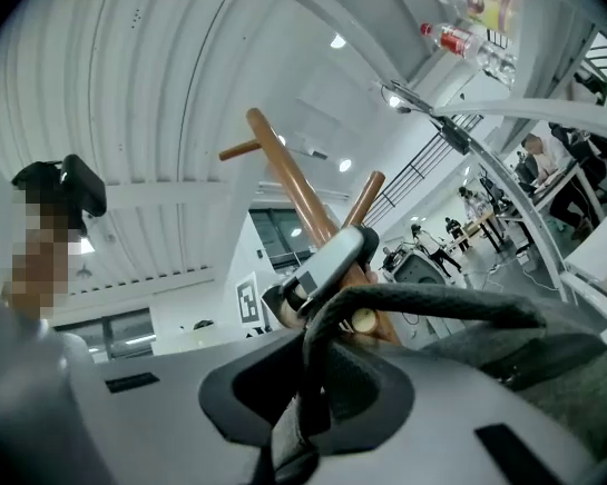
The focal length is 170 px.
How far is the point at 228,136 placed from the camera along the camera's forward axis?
123.4cm

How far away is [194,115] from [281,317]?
154.7cm

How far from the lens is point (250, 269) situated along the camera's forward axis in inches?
127.66

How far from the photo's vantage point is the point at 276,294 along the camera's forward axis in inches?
6.53

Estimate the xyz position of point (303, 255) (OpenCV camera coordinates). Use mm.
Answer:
(-2, 341, 4442)

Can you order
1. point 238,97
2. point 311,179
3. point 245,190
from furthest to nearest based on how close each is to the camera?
point 311,179 > point 245,190 > point 238,97

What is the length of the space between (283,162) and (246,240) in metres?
3.54

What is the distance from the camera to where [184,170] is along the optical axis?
1293mm

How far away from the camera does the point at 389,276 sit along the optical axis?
1500 millimetres

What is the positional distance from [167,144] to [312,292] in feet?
5.38

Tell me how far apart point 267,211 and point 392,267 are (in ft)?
12.60

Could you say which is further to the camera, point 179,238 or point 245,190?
point 179,238

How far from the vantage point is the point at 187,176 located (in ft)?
4.43

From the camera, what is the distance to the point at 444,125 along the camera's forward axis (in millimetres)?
379

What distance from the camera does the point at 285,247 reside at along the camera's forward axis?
4.33m

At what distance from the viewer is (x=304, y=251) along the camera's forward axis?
4532 millimetres

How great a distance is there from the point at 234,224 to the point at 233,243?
14.18 inches

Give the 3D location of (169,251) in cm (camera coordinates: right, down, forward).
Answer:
(-178.6, 12.7, 194.4)

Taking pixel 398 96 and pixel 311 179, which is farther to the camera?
pixel 311 179

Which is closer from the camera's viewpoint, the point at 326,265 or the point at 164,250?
the point at 326,265

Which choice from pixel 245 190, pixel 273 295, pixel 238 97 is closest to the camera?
pixel 273 295

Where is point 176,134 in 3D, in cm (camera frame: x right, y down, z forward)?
(-100.4, -84.2, 101.8)

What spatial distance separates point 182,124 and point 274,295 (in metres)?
1.55
